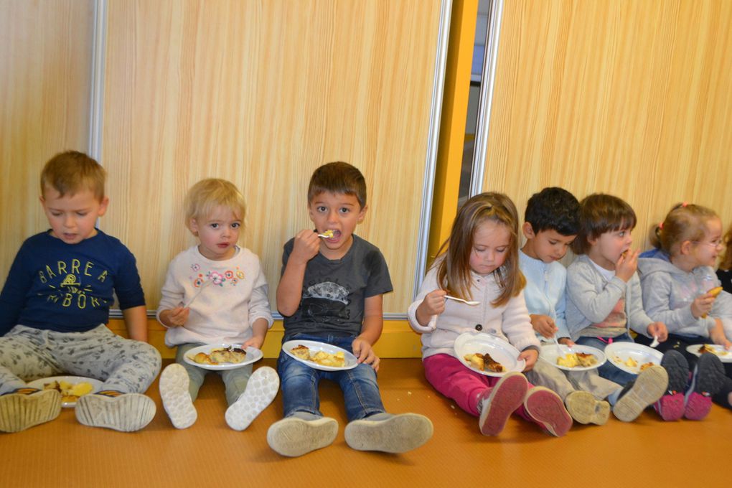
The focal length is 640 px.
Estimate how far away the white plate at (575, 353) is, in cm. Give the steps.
Edge pixels: (539, 357), (606, 358)
Physical span ≈ 25.0 cm
Apparent span = √((606 − 539)² + (358 − 357)²) = 67 px
Depth = focal length × physical span ÷ apparent span = 640 × 25.0 ÷ 67 = 238.8 cm
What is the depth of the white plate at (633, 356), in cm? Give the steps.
Edge pixels: (604, 349), (660, 364)
Physical span ≈ 22.9 cm
Apparent span = √((660 − 604)² + (364 − 349)²) = 58 px
Depth = focal length × physical span ÷ apparent span = 640 × 22.9 ÷ 58 = 252.7 cm
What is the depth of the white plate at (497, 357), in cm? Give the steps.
Edge pixels: (453, 346), (525, 364)
Physical span ≈ 26.6 cm
Apparent span = √((525 − 453)² + (364 − 346)²) = 74 px
Depth = focal length × physical span ÷ apparent span = 640 × 26.6 ÷ 74 = 230.1 cm
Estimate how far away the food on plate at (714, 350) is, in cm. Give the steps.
Edge pixels: (698, 350), (729, 351)
Physical span ≈ 12.1 cm
Apparent span = √((729 − 698)² + (351 − 350)²) = 31 px
Depth = focal length × physical span ÷ apparent span = 640 × 12.1 ÷ 31 = 249.8 cm
